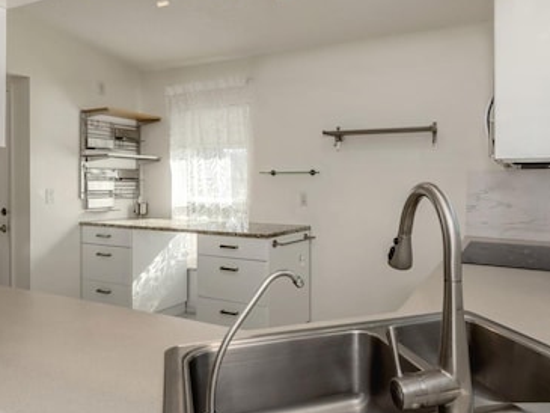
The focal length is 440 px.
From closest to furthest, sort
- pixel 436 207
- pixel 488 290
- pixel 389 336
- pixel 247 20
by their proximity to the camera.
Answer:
1. pixel 436 207
2. pixel 389 336
3. pixel 488 290
4. pixel 247 20

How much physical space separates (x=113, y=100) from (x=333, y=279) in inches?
104

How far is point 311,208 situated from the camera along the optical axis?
11.7 ft

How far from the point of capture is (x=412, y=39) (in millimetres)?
3121

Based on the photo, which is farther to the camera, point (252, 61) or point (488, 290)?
point (252, 61)

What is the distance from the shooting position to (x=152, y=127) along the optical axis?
4.49 meters

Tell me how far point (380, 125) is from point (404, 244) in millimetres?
2614

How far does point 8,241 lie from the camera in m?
3.80

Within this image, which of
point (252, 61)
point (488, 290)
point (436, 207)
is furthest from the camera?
point (252, 61)

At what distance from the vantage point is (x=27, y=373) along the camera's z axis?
2.80 ft

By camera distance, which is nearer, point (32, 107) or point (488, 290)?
point (488, 290)

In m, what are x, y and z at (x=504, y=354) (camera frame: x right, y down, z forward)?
(0.54, 0.35, 0.97)

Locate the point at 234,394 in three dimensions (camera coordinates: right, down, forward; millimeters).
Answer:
(-82, 400, 937)

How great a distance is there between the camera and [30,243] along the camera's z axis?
3.66 metres

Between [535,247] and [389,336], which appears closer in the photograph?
[389,336]

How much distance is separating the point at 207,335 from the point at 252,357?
13 cm

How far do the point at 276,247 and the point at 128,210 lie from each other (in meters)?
1.96

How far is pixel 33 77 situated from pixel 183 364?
11.5ft

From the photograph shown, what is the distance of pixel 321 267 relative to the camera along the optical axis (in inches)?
137

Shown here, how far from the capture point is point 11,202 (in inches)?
149

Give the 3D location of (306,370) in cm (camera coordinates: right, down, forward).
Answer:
(8, 38, 101)

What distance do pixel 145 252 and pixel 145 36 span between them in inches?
69.4

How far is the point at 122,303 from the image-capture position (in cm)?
367
